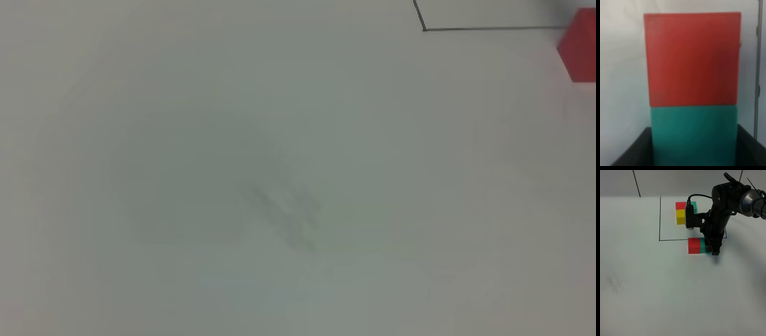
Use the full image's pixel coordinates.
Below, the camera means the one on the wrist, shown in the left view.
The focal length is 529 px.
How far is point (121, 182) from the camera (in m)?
0.39
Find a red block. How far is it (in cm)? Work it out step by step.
Pixel: (588, 44)
Opposite edges: (583, 8), (583, 81)
Size in the image = 81 - 8 = 73 px
Actual size: about 6.2 cm
Depth = focal length * actual size / size in the image = 529 * 6.2 / 73 = 44.9 cm
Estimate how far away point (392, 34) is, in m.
0.49
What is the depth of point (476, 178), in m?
0.41
